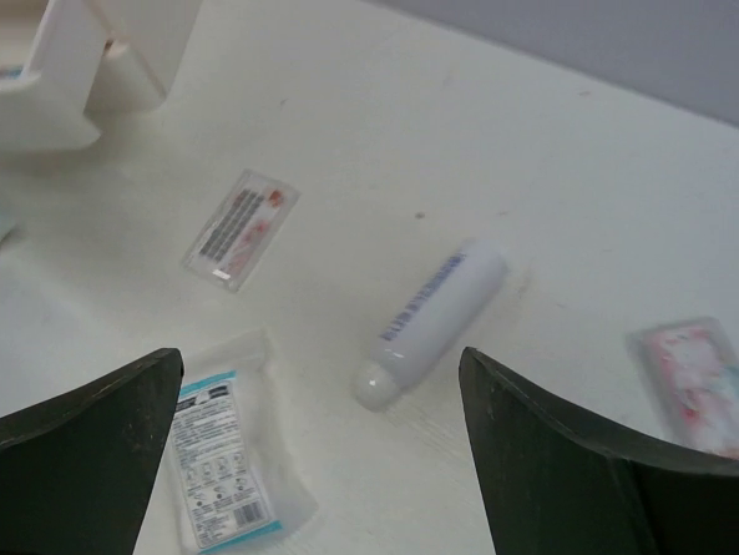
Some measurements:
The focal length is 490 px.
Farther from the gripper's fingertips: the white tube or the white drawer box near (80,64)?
the white drawer box
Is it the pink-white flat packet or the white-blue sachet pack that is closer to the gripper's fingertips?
the white-blue sachet pack
